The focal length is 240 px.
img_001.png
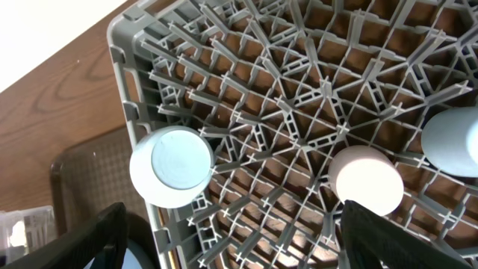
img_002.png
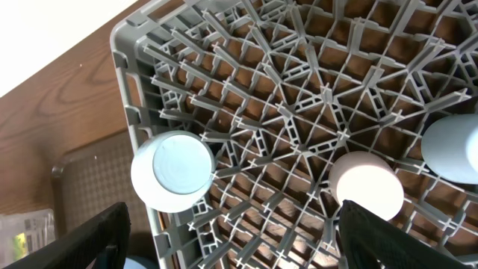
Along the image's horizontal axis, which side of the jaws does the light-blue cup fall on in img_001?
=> right
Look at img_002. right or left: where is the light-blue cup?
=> right
